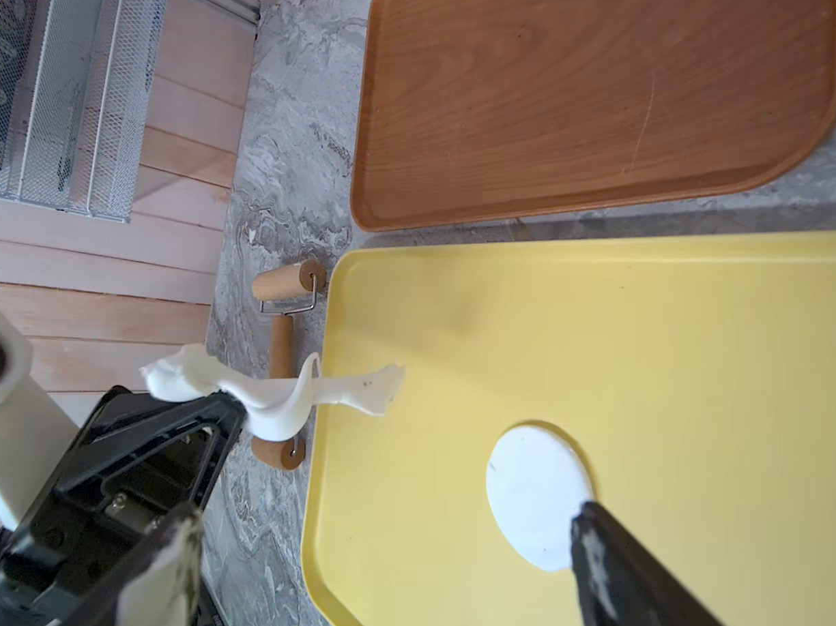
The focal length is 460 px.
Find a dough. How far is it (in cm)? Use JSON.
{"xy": [537, 481], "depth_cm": 24.7}
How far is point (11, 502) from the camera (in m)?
0.185
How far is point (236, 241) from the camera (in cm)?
65.4
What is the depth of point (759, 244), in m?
0.185
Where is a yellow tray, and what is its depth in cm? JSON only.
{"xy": [810, 396], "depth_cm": 17.0}
